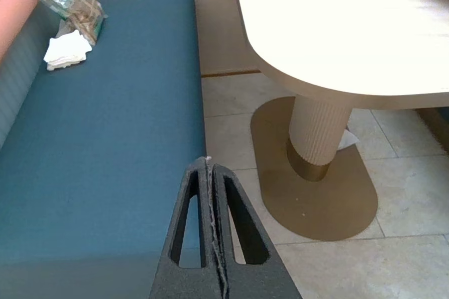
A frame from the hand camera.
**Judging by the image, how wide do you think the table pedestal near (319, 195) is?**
~413 mm

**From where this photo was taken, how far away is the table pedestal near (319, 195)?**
~1154 mm

